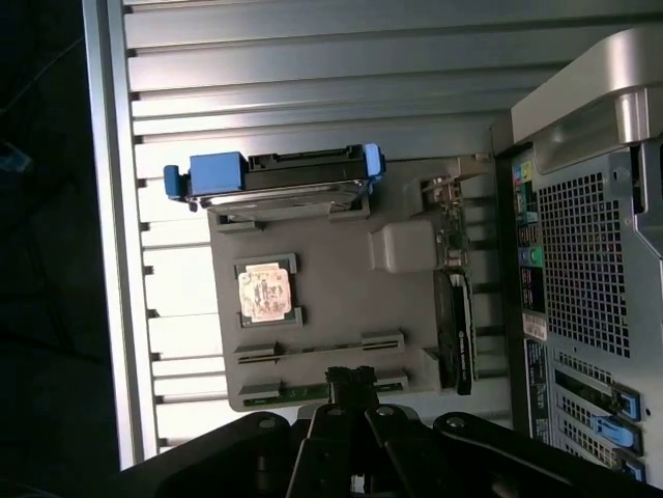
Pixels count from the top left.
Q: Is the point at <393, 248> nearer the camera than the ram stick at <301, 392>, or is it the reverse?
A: the point at <393, 248>
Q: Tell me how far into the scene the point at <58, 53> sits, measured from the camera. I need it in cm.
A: approximately 116.2 centimeters
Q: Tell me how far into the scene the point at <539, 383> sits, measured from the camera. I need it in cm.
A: approximately 34.7 centimeters
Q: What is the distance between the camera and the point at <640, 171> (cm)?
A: approximately 22.2 centimeters
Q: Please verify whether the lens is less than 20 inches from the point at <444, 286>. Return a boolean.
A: true
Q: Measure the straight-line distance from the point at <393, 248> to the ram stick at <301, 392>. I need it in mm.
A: approximately 184 millimeters
